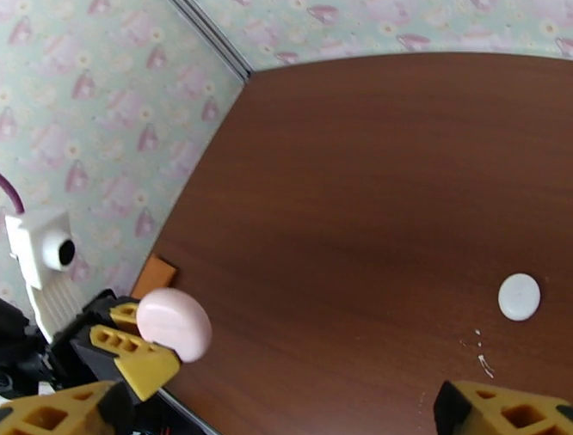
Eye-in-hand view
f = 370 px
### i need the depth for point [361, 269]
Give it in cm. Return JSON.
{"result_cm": 45}

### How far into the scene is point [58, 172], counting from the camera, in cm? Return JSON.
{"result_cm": 61}

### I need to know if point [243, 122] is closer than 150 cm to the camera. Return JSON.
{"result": true}

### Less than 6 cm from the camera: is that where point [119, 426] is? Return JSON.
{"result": false}

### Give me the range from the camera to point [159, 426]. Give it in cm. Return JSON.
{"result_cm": 46}

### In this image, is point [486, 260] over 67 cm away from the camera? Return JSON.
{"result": false}

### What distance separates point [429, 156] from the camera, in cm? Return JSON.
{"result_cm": 47}

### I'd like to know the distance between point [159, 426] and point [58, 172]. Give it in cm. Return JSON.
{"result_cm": 51}

